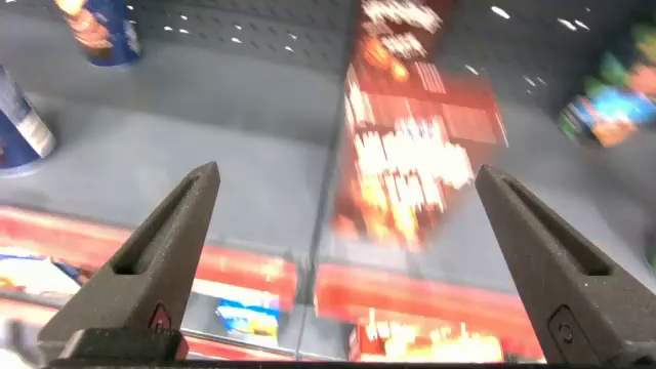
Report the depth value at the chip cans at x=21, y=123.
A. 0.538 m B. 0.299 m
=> B.
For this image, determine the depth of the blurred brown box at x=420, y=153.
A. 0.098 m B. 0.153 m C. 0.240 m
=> C.
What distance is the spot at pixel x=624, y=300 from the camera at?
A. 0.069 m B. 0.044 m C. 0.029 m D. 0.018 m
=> A.
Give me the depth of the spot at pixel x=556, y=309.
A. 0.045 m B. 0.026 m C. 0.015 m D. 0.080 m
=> D.
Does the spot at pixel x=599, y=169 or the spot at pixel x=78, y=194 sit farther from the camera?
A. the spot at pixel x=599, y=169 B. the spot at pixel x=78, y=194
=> A.
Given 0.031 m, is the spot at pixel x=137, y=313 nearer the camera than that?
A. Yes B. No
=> B.
